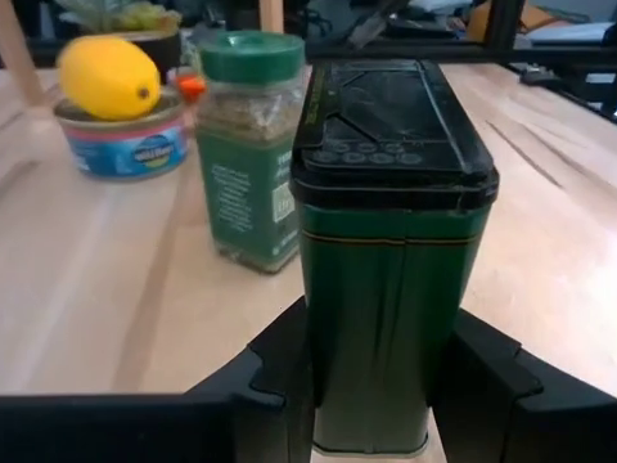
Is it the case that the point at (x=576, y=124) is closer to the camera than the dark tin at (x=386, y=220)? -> no
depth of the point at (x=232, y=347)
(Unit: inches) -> approximately 6.9 in
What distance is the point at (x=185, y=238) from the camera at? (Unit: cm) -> approximately 23.9 cm
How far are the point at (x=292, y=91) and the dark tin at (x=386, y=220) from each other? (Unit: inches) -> approximately 5.3 in
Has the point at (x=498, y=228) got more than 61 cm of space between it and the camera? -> no
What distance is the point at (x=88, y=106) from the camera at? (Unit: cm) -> approximately 26.6 cm
